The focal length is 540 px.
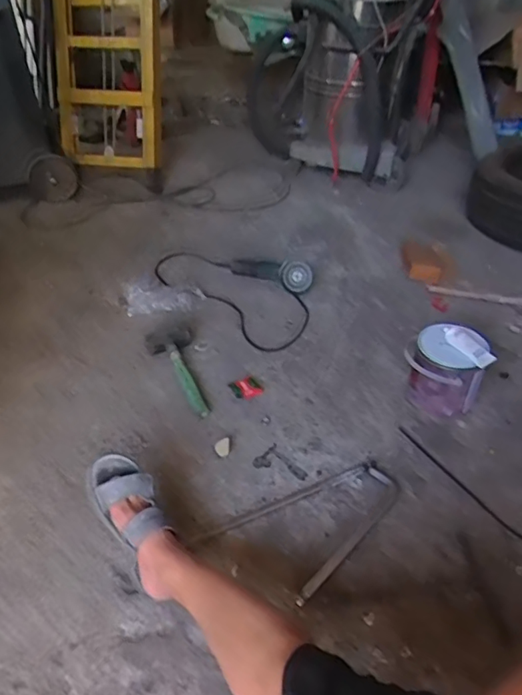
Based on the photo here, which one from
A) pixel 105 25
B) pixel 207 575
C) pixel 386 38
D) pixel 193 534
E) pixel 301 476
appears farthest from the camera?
pixel 105 25

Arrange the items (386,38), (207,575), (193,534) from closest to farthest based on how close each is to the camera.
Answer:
(207,575) < (193,534) < (386,38)

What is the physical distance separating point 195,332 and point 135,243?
1.756 feet

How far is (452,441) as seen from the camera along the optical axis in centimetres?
117.3

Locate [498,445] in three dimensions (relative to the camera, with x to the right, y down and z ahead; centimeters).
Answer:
(51.8, 21.4, 116.6)

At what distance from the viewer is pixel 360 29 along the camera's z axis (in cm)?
198.0

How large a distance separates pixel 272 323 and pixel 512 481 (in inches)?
29.37

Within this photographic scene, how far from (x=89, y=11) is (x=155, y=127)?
1.850ft

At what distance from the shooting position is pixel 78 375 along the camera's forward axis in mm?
1364

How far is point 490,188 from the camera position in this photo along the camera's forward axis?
180.7 cm

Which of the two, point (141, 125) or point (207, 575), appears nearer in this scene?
point (207, 575)

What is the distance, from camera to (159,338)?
143.6cm

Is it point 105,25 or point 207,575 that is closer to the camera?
point 207,575

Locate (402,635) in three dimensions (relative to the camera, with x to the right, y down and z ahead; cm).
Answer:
(22.8, 46.6, 86.5)

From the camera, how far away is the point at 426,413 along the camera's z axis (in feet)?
4.017

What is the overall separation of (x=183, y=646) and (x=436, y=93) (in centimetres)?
251.5

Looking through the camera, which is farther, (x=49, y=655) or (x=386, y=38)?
(x=386, y=38)

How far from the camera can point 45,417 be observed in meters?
1.282

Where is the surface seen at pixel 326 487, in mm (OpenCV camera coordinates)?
(134, 285, 1093)

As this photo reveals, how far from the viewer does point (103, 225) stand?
6.041 feet

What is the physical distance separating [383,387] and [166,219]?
103.0 centimetres

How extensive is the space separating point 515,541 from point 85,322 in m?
1.214

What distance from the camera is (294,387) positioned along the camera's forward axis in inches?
52.09
